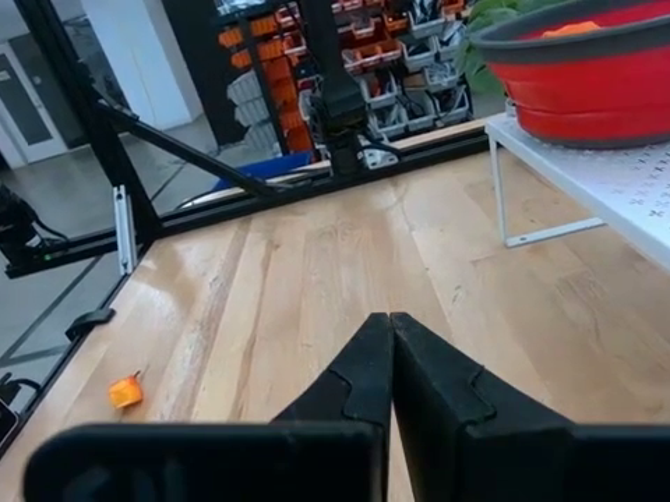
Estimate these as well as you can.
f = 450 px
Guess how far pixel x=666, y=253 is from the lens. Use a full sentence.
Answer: In this image, the depth of pixel x=666, y=253 is roughly 0.199 m.
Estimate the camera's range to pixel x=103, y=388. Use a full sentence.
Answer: Pixel x=103, y=388 appears at a camera distance of 0.456 m.
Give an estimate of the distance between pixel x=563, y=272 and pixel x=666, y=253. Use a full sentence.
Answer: Measured in 3D, the distance from pixel x=563, y=272 to pixel x=666, y=253 is 0.227 m.
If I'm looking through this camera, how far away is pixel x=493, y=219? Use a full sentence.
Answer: From where the picture was taken, pixel x=493, y=219 is about 0.539 m away.
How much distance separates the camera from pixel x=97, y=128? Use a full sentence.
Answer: Measured from the camera, pixel x=97, y=128 is 0.698 m away.
